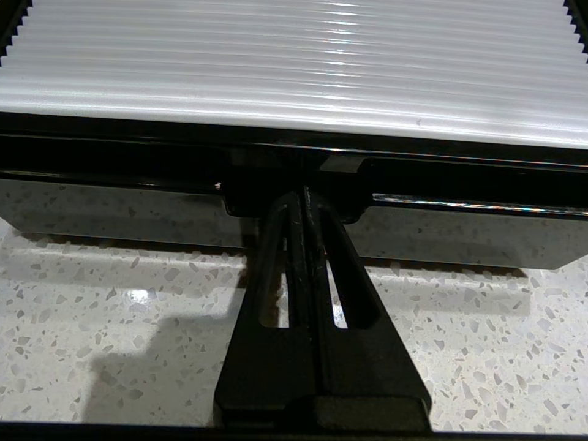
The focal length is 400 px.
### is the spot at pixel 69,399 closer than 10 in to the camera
Yes.

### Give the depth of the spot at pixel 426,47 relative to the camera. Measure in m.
It's 0.135 m away.

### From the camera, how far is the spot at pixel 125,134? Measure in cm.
10.9 cm, roughly.

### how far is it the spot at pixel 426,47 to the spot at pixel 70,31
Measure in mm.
About 117 mm.

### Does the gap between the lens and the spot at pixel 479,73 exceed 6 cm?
Yes.

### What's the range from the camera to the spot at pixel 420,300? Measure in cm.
Roughly 16.5 cm from the viewpoint.

